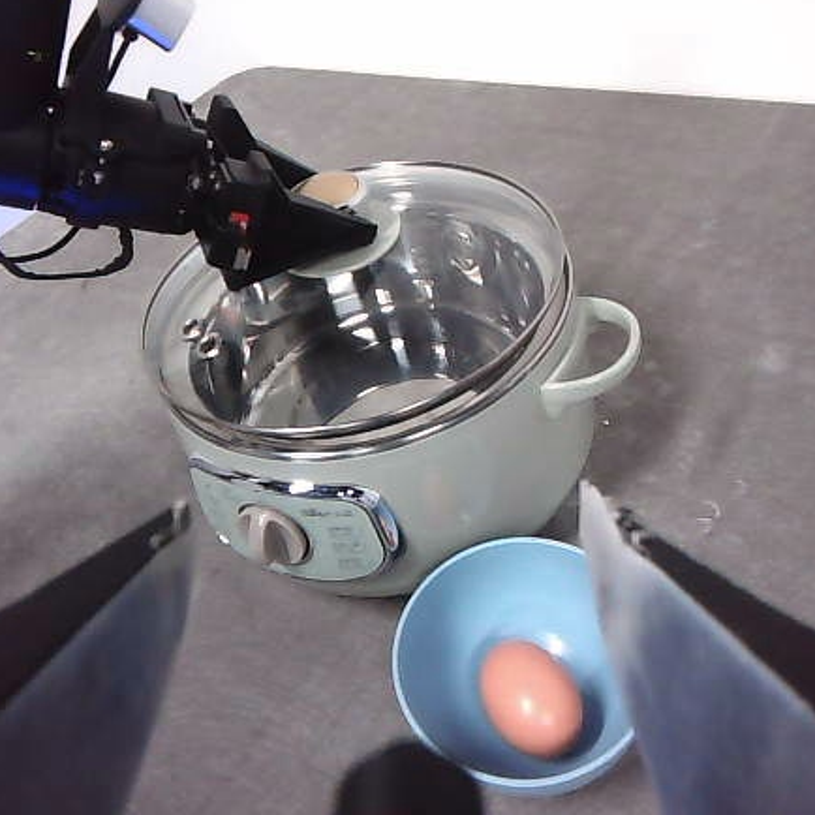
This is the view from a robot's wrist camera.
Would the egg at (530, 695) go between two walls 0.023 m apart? No.
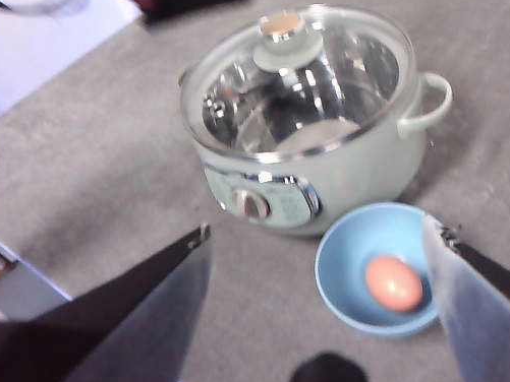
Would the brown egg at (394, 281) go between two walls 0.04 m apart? No.
